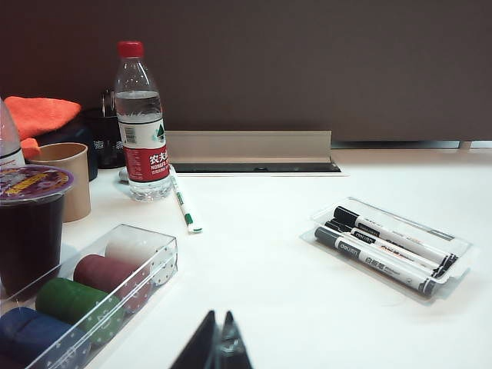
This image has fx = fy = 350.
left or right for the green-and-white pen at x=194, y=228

Measured against the claw, the green-and-white pen at x=194, y=228 lies left.

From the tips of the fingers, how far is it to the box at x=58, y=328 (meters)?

Distance from the claw tips to the box at x=58, y=328 is estimated at 0.229 m.

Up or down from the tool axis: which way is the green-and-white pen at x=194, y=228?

In the gripper's frame, the vertical direction toward the green-and-white pen at x=194, y=228 is down.

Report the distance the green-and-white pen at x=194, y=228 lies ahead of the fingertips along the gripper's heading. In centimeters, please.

To be level with the green-and-white pen at x=194, y=228, the gripper must still advance 30.5 cm.

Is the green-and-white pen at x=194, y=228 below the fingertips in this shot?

No.

